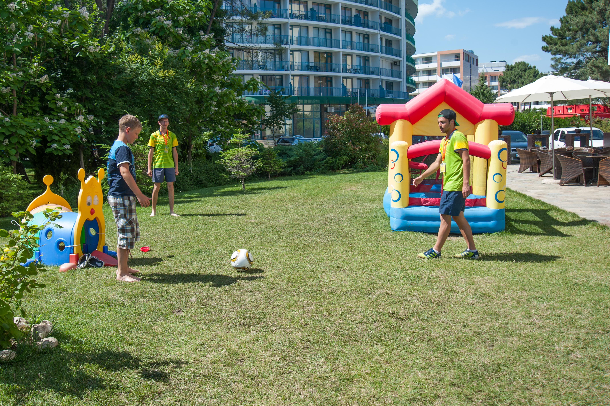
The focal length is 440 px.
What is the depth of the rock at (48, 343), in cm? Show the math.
Edges: (35, 344), (58, 342)
Actual size ~ 17.6 cm
Size in the image = sqrt((58 - 35)**2 + (344 - 342)**2) = 23 px
Depth = focal length * actual size / size in the image = 440 * 17.6 / 23 = 336.7 cm
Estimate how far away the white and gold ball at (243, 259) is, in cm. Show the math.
Edges: (230, 260), (253, 260)
Actual size ~ 27.2 cm
Size in the image = 253 - 230 = 23 px
Depth = focal length * actual size / size in the image = 440 * 27.2 / 23 = 520.3 cm
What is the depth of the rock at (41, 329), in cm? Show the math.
Edges: (31, 334), (52, 325)
Actual size ~ 18.3 cm
Size in the image = sqrt((52 - 31)**2 + (334 - 325)**2) = 23 px
Depth = focal length * actual size / size in the image = 440 * 18.3 / 23 = 350.1 cm
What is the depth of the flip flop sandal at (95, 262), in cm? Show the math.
Edges: (87, 261), (104, 265)
Actual size ~ 21.5 cm
Size in the image = sqrt((104 - 87)**2 + (265 - 261)**2) = 17 px
Depth = focal length * actual size / size in the image = 440 * 21.5 / 17 = 556.5 cm
